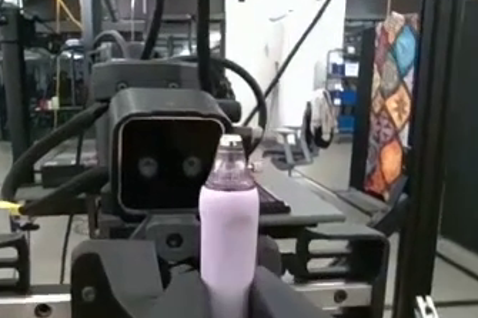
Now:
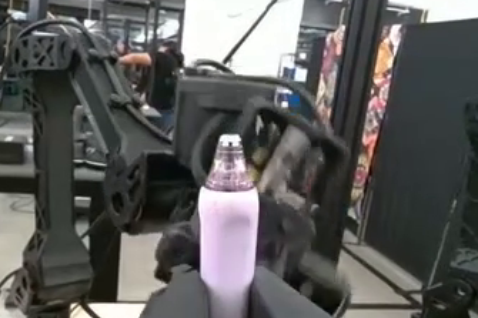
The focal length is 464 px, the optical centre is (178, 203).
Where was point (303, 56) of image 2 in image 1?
[351, 50]
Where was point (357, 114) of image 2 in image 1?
[442, 93]
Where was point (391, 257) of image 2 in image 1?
[473, 249]
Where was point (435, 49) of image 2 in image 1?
out of view
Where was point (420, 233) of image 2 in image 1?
out of view
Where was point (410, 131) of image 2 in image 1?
out of view
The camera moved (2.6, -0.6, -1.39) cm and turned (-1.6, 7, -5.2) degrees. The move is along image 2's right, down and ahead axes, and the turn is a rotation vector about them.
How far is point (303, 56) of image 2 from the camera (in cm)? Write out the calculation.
Same point in image 1: (351, 50)
Lens distortion: small
Corrected for the turn = (351, 50) rotated by (1.6, -7, 5.2) degrees = (303, 55)
Disparity in y = 55 − 56 = -1 px, too small to triangulate
Depth by eye ≈ 490.8 cm
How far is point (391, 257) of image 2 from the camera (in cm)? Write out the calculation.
Same point in image 1: (473, 249)
Lens distortion: small
Corrected for the turn = (473, 249) rotated by (1.6, -7, 5.2) degrees = (394, 256)
Disparity in x = 394 − 391 = 3 px, too small to triangulate
Depth by eye ≈ 350.1 cm
